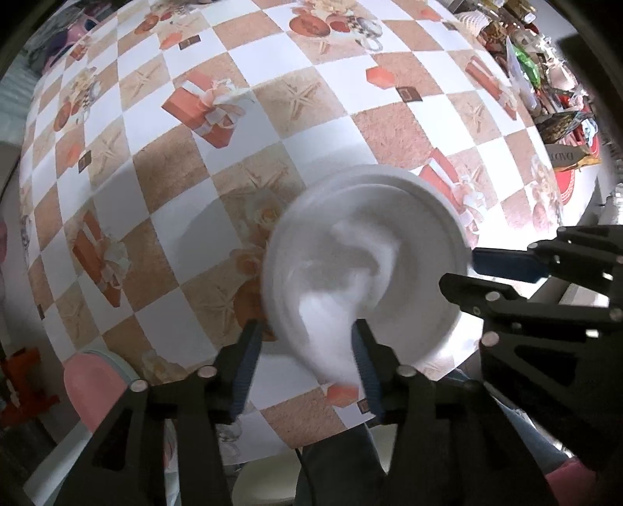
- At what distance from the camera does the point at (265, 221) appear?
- 177mm
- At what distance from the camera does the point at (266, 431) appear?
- 190mm
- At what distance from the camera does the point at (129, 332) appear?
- 175mm
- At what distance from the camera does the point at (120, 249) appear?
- 169mm
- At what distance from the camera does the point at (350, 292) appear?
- 175mm
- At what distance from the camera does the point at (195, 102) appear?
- 163mm
